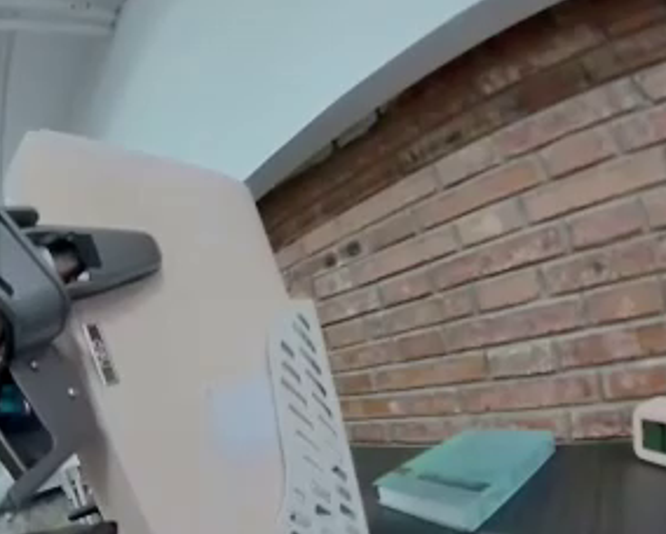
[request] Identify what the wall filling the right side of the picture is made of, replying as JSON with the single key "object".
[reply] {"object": "brick"}
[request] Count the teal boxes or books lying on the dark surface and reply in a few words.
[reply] Just one.
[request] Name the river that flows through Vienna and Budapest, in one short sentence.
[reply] The Danube flows through both Vienna and Budapest.
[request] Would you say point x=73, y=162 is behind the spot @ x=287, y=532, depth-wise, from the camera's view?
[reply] No
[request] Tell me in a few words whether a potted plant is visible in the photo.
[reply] No, there isn't one.
